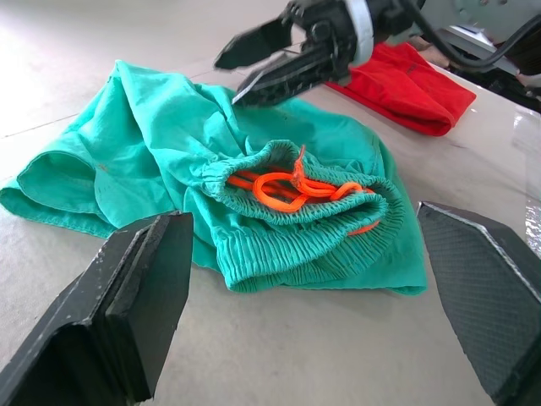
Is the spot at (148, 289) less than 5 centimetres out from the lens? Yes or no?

No.

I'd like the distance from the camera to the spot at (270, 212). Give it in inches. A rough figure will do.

7 inches.

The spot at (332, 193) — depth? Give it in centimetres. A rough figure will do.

18 centimetres.

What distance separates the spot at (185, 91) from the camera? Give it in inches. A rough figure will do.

9 inches.

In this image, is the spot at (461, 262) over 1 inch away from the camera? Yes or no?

Yes.

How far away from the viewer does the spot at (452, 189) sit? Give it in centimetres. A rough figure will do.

34 centimetres.

